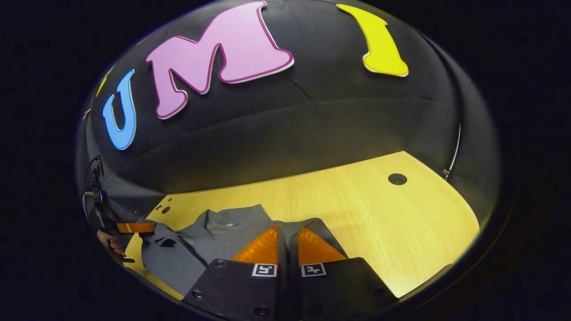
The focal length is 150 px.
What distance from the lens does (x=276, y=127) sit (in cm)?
32.2

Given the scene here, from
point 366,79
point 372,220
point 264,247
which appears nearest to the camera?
point 264,247

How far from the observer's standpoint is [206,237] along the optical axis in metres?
0.259

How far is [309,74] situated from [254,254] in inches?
13.20

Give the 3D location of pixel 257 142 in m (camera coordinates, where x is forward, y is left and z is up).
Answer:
(0.347, 0.070, 0.061)

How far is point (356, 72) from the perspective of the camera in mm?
230

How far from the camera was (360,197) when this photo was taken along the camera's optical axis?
27.4 cm

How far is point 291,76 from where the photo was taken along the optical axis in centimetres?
24.4

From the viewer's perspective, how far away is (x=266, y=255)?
8.6 cm

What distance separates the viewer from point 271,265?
0.221ft

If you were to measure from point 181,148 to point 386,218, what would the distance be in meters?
0.535

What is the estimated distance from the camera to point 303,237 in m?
0.113

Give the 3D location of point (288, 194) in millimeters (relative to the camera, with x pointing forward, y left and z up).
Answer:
(356, -7, -87)

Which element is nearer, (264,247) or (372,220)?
(264,247)

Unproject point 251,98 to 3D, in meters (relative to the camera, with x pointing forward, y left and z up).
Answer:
(0.271, 0.074, 0.160)

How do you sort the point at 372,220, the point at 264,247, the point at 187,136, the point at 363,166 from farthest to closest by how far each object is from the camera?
the point at 363,166 → the point at 187,136 → the point at 372,220 → the point at 264,247

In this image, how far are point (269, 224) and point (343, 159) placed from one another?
11.09 inches

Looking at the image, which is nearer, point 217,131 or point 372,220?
point 372,220

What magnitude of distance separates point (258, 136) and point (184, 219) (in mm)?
390

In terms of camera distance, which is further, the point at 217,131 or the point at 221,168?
the point at 221,168

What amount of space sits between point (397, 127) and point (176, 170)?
0.738 meters

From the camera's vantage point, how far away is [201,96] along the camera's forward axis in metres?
0.251

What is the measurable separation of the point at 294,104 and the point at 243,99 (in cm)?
11.0
